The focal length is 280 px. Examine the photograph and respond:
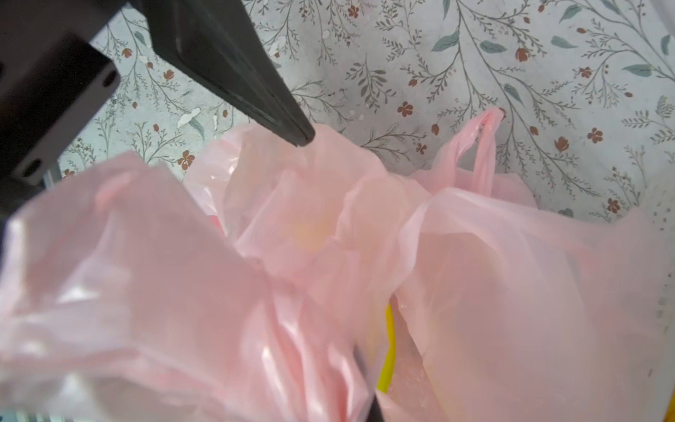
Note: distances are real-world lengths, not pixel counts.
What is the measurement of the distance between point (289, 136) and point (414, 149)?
21.6 centimetres

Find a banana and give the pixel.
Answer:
[390,344]

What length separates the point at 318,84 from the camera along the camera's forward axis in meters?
0.32

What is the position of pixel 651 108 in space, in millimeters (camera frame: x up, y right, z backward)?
(109, 359, -311)

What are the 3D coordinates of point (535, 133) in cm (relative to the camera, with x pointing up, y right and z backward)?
(8.2, 22.3, -31.0)

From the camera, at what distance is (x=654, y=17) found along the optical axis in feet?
1.06

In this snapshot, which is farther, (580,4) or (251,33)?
(580,4)

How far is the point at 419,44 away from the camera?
1.062 ft

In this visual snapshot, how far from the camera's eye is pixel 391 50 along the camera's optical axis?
1.062 ft

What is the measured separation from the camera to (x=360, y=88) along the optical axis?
1.049 feet

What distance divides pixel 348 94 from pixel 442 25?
0.14 meters

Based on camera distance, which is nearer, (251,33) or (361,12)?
(251,33)

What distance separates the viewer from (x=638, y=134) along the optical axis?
0.31m

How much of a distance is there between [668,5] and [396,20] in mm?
335

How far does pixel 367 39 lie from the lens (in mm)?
325

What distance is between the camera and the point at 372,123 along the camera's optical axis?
31.6 centimetres

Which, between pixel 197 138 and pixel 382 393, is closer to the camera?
pixel 382 393

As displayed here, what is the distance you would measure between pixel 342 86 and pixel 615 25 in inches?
13.13
